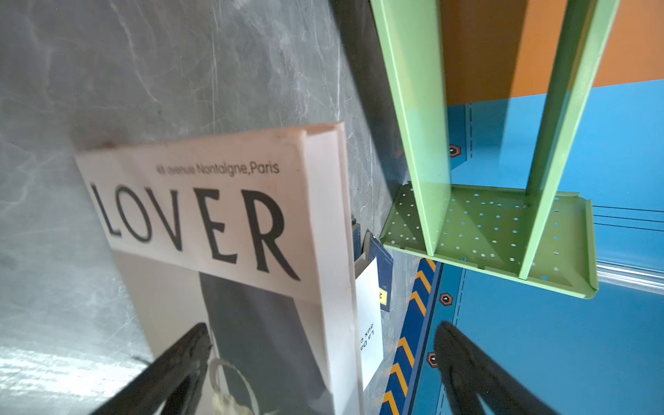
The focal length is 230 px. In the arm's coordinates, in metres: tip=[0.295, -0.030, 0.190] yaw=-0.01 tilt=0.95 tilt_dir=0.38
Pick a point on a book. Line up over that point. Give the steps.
Book: pixel (224, 213)
Going straight down, the gripper lands at: (157, 246)
Gap right in the image ≈ -0.017 m (measured parallel to the ground, though from here the point appears right of the landing spot)
Gap up in the image ≈ 0.046 m
Image right, in the arm's axes = (cos(yaw), sin(yaw)) = (cos(-0.01), sin(-0.01)) = (1.000, -0.010)
Image up, in the arm's axes = (-sin(yaw), cos(yaw)) = (0.010, 1.000)
Move = gap right · image right + gap up · image up = -0.017 · (1.000, -0.010) + 0.046 · (0.010, 1.000) = (-0.017, 0.046) m
New position = tip + move = (0.295, -0.030) + (-0.017, 0.046) = (0.278, 0.016) m
Distance to move = √((-0.017)² + 0.046²) = 0.049 m
Lined up before moving (within 0.02 m)? 0.049 ≥ 0.02, so no
